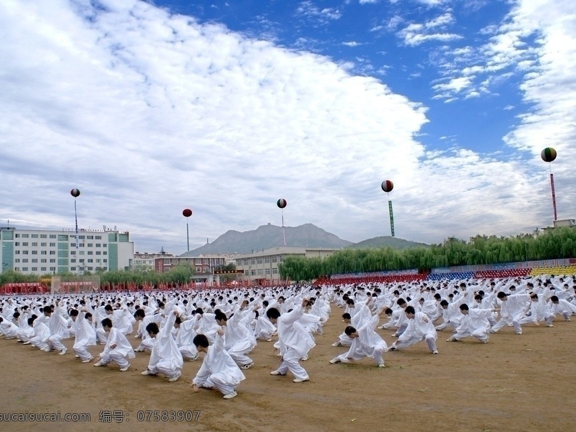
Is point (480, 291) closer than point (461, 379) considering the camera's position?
No

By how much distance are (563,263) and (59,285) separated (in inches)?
1515

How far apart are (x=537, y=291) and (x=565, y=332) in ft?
14.0

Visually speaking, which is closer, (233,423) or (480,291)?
(233,423)

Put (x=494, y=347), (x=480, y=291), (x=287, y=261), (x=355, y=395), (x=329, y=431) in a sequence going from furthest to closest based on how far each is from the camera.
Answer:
(x=287, y=261) > (x=480, y=291) > (x=494, y=347) > (x=355, y=395) > (x=329, y=431)

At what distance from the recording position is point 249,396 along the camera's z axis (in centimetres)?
644

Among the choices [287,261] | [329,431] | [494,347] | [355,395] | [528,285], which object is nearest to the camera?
[329,431]

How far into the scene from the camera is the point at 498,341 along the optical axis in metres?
10.3

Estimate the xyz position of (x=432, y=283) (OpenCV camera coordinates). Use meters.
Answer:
(6.72, 3.16, 23.68)

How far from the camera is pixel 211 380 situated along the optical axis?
6363mm

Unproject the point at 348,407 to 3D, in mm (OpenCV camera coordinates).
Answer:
(693, 2198, 5824)

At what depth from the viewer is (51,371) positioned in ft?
29.1

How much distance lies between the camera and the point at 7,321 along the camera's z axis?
14601 millimetres

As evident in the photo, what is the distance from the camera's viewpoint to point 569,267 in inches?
1141

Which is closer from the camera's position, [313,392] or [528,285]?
[313,392]

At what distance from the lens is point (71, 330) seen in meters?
13.9

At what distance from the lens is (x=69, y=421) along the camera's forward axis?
5.72 m

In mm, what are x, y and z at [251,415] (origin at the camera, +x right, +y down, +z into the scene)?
(-408, 2231, 5652)

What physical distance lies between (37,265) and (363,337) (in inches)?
3098

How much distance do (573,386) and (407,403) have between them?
7.34ft

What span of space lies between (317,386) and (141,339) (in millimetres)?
7352

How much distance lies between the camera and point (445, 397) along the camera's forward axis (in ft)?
19.9

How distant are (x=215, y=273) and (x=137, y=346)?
49.6m
